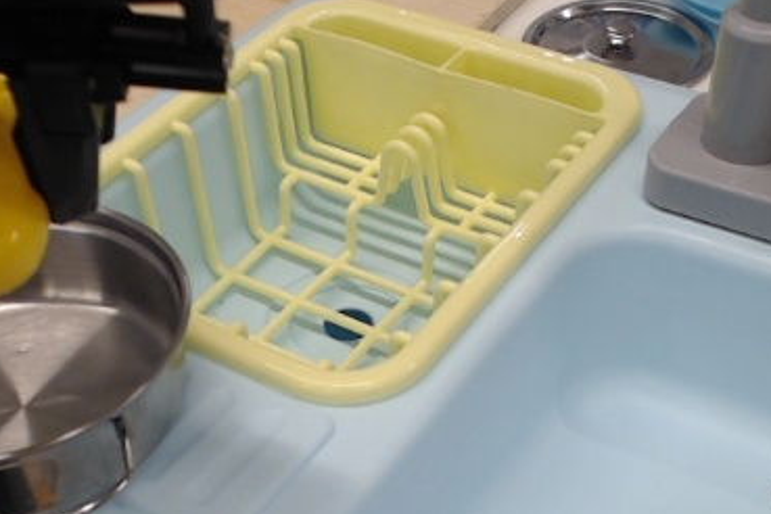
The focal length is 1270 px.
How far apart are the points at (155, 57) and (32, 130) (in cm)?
2.9
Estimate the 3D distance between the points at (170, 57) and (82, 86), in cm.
1.7
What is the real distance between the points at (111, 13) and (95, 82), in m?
0.014
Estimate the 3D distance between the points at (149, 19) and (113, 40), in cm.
0.8
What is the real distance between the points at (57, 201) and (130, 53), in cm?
4.4
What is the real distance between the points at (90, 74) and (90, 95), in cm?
0.4
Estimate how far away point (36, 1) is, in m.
0.220
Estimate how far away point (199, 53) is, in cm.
23.7
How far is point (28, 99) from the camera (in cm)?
23.6
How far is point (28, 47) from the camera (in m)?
0.236
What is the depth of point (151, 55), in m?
0.236
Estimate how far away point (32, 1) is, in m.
0.220
